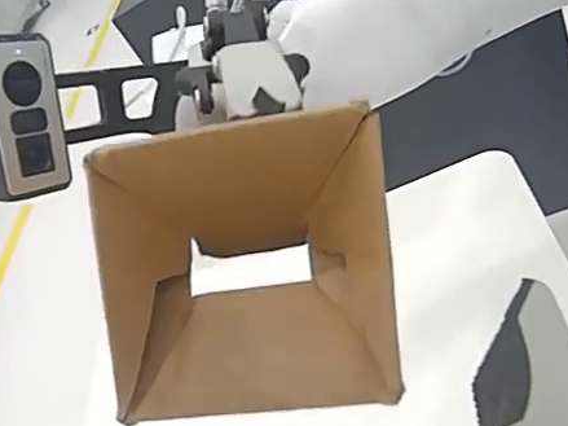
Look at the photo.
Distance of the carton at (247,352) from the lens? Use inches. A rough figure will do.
around 7 in
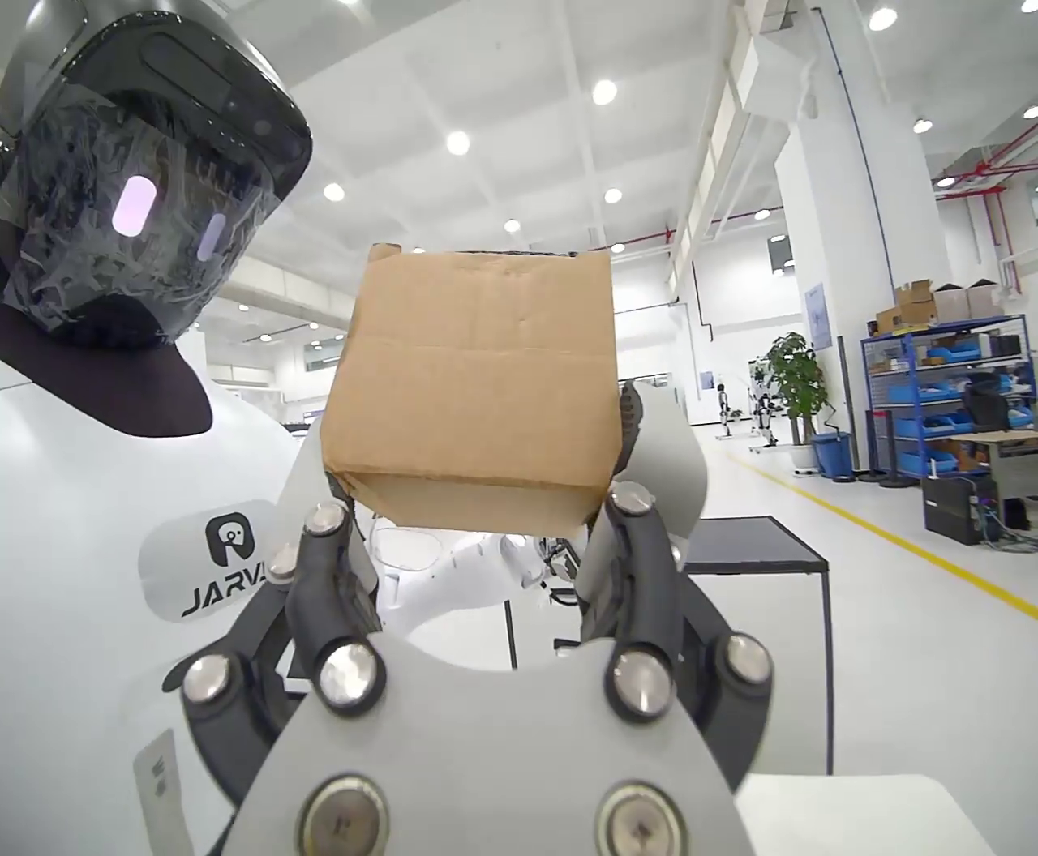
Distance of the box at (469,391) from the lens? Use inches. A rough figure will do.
around 4 in
